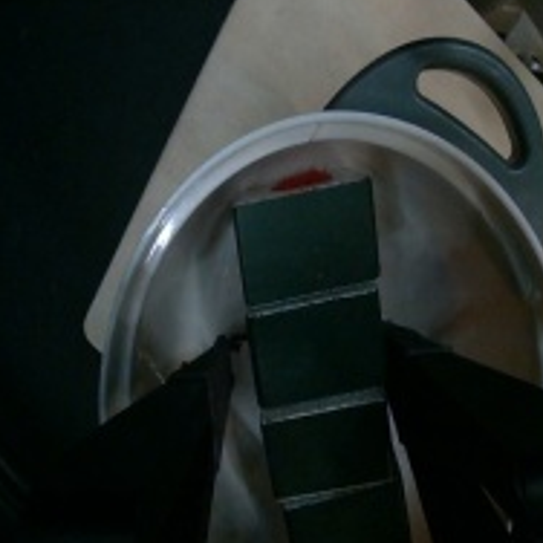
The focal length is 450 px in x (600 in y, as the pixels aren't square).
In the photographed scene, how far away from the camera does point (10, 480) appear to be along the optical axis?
11.78 inches

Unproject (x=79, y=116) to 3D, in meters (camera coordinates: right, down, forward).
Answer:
(-0.109, -0.066, 0.262)

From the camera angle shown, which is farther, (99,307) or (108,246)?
(108,246)

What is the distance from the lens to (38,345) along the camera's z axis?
0.958ft

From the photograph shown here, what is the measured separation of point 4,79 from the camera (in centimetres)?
26.3

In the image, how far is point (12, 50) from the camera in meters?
0.26

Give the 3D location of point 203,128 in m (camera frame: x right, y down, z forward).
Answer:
(-0.022, -0.035, 0.149)

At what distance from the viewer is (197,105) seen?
148 millimetres

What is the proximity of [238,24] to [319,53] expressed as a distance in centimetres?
2.6

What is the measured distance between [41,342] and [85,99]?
0.12 meters

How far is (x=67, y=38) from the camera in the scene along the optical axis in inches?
10.04

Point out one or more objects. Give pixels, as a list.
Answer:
- metal pot (180, 232)

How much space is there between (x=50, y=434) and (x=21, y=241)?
0.10m

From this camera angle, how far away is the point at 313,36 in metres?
0.14

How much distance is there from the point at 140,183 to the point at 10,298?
0.10 m

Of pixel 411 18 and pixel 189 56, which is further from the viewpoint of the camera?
pixel 189 56

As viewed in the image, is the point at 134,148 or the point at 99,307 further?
the point at 134,148

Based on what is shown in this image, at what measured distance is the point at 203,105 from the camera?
5.83 inches
